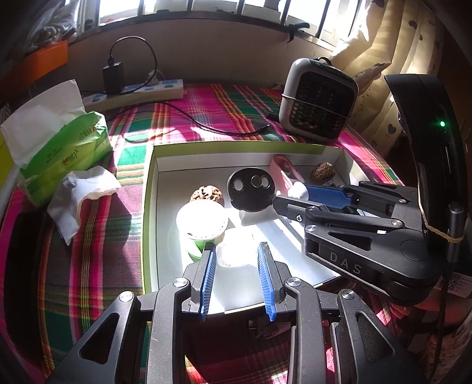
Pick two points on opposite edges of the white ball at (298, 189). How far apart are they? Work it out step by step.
Actual size ≈ 1.7 cm
Opposite edges: (290, 188), (308, 192)
Size in pixels = √((308 - 290)² + (192 - 188)²) = 18 px
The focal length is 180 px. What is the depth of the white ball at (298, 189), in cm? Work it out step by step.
Distance from the camera = focal length · actual size / size in pixels = 180 · 1.7 / 18 = 17.0 cm
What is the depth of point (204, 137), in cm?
23.0
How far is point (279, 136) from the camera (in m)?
0.263
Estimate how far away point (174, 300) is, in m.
0.064
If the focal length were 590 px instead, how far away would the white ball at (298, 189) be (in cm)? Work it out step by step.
Distance from the camera = focal length · actual size / size in pixels = 590 · 1.7 / 18 = 55.7 cm
